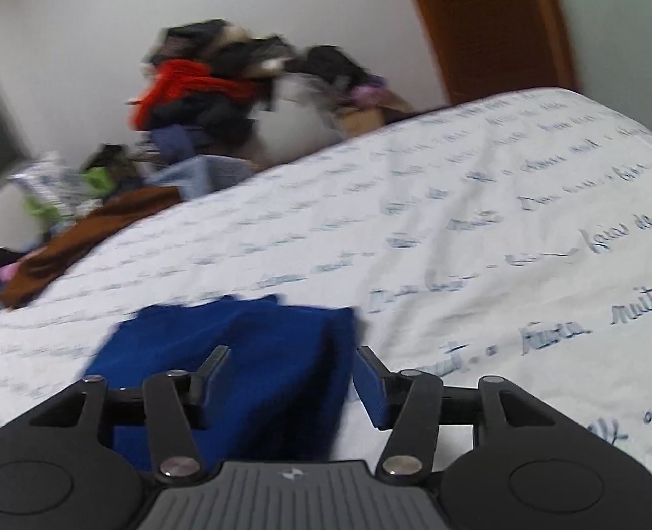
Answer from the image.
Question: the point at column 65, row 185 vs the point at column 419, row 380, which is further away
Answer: The point at column 65, row 185

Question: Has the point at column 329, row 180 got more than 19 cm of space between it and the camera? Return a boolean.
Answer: True

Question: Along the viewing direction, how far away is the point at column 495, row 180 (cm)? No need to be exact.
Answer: About 31 cm

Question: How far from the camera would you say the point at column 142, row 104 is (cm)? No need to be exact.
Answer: About 163 cm

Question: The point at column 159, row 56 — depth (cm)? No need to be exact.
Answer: About 160 cm

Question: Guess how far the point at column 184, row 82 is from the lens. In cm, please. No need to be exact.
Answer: About 150 cm

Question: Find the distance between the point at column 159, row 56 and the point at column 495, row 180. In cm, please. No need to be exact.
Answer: About 191 cm

